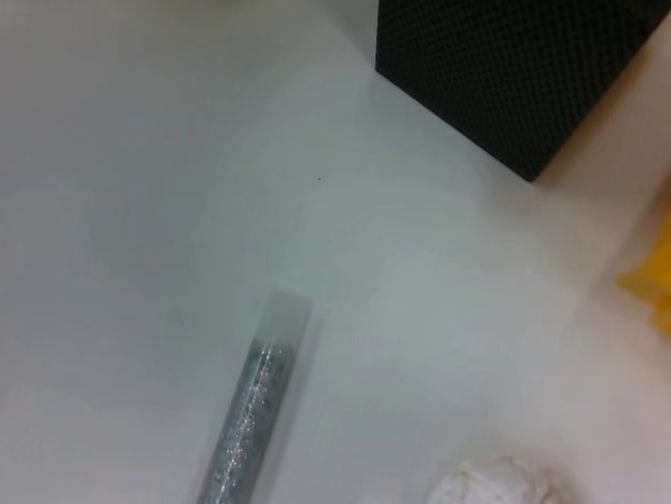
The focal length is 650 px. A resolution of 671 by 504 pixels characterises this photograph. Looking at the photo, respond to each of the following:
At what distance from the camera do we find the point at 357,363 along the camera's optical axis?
217 millimetres

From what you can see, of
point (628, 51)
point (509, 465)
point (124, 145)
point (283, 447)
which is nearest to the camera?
point (628, 51)

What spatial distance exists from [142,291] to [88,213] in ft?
0.116

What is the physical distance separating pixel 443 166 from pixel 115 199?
0.117 metres

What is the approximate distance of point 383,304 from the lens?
22.1 centimetres

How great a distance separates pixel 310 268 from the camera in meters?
0.225

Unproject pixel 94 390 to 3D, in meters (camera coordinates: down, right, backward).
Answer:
(0.046, -0.080, -0.219)

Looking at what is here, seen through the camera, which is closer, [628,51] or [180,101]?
[628,51]

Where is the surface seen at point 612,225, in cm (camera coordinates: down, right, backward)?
(-0.9, 9.4, -22.3)

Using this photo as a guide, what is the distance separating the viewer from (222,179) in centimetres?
23.4

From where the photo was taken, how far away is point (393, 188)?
230 millimetres

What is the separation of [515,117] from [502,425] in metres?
0.097

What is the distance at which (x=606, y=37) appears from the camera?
146 millimetres

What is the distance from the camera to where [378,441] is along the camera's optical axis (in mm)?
211

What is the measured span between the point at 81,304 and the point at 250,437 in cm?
7.6

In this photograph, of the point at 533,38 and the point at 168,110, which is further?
the point at 168,110

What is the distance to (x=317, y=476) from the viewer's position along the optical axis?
0.209 meters

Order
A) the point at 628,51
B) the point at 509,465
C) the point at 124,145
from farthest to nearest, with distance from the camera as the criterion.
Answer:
1. the point at 124,145
2. the point at 509,465
3. the point at 628,51

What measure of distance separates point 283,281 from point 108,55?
0.109 m

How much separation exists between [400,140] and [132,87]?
10.1 cm

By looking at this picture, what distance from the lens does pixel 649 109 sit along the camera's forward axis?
23.2cm

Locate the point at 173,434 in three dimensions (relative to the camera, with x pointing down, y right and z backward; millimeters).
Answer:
(59, -53, -215)

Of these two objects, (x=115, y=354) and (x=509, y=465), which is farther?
(x=115, y=354)
